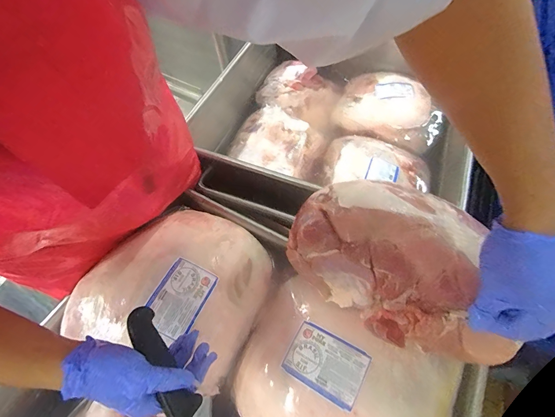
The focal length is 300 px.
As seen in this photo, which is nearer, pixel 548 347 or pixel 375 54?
pixel 548 347

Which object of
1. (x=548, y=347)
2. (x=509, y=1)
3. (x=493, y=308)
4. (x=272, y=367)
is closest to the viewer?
(x=509, y=1)

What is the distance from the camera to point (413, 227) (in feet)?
1.134

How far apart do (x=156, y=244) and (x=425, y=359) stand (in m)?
0.435

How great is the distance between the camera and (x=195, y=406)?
32.6 cm

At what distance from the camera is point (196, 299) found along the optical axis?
17.90 inches

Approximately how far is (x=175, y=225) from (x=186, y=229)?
0.023 m

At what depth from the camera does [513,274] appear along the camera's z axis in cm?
25.7

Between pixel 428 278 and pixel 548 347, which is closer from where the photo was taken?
pixel 428 278

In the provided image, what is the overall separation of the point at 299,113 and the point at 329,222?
2.112 ft

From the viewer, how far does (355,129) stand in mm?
896

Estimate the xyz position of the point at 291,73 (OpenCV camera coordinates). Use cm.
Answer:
(4.8, -46.2, 103.4)

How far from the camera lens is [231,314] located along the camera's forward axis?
46.7 centimetres

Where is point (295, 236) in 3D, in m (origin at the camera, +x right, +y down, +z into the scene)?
(0.023, 0.037, 0.397)

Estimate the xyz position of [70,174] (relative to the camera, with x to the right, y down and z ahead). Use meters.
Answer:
(-0.113, -0.018, 0.164)

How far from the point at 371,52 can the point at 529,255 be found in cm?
97.8

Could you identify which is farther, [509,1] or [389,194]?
[389,194]

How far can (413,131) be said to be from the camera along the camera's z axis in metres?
0.868

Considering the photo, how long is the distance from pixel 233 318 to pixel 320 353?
139 mm

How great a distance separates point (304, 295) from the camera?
19.76 inches

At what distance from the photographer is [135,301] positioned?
0.446 m

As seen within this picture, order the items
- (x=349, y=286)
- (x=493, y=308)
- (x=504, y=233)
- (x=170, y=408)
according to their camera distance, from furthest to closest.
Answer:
(x=349, y=286) > (x=170, y=408) > (x=493, y=308) > (x=504, y=233)

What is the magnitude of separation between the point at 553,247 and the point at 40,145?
0.348m
